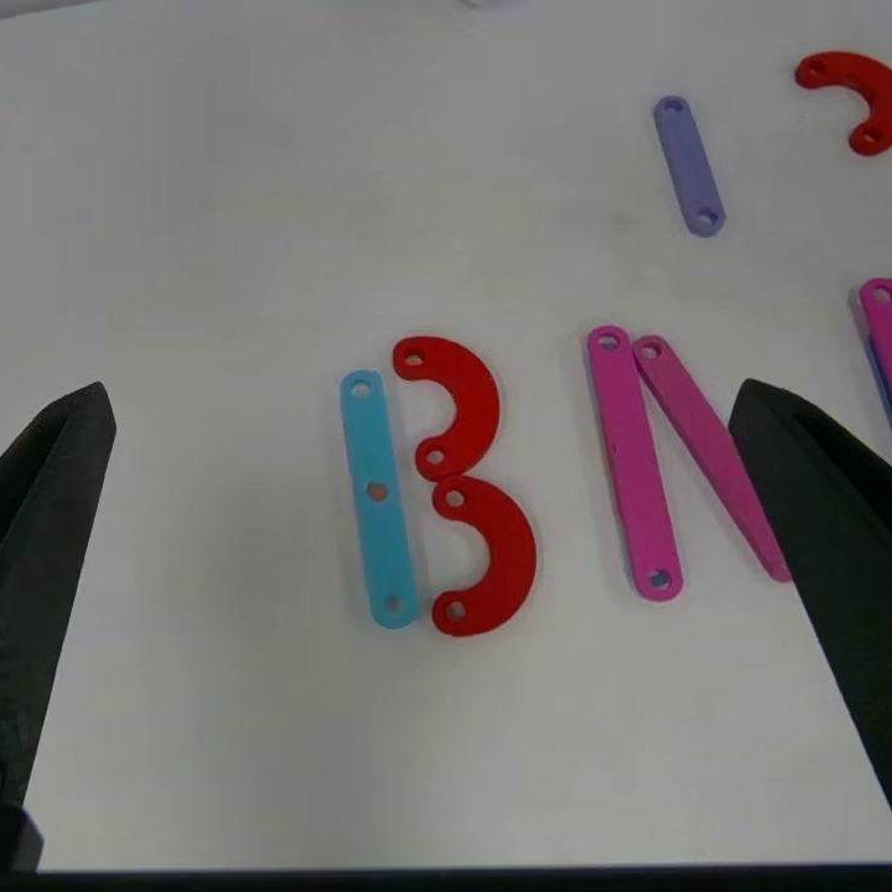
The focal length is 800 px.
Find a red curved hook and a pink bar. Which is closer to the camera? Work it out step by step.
Red curved hook: pixel (833, 69), depth ~ 44.0 cm
Pink bar: pixel (617, 385), depth ~ 37.0 cm
Depths: 37.0 < 44.0
Closer to the camera: pink bar
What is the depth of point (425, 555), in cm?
35.9
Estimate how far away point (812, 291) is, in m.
0.395
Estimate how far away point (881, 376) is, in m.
0.377
